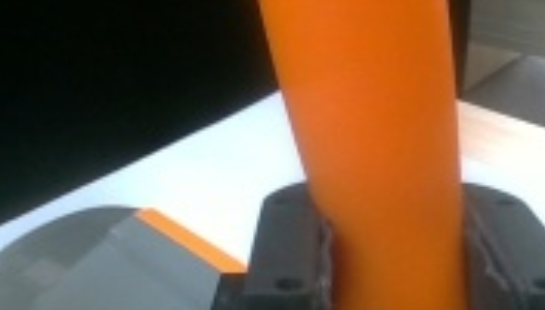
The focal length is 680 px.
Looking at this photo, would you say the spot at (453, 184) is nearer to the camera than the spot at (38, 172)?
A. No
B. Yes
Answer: B
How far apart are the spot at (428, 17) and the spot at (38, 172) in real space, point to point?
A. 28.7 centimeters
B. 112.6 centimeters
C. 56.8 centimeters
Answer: C
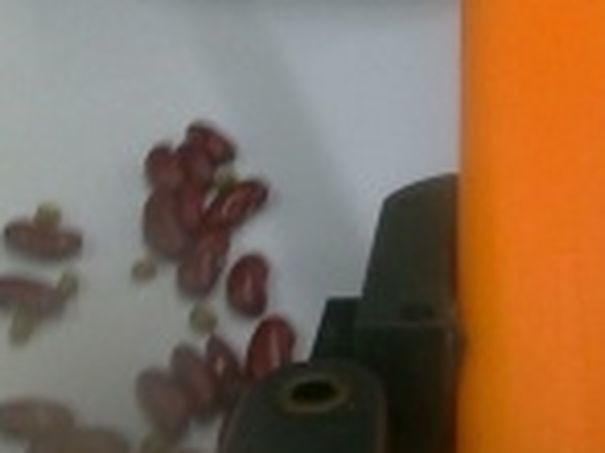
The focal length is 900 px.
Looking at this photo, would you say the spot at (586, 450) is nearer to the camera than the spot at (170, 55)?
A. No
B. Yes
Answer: B
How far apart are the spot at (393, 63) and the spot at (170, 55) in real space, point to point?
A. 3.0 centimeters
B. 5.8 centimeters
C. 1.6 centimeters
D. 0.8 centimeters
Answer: B
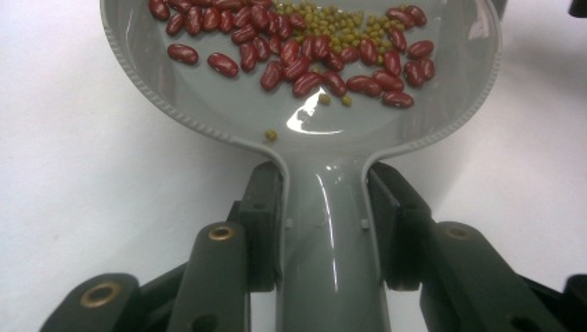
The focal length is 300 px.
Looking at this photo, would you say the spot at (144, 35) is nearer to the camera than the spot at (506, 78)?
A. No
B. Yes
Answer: B
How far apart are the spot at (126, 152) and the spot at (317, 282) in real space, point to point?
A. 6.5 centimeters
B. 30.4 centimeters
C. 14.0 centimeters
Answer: C
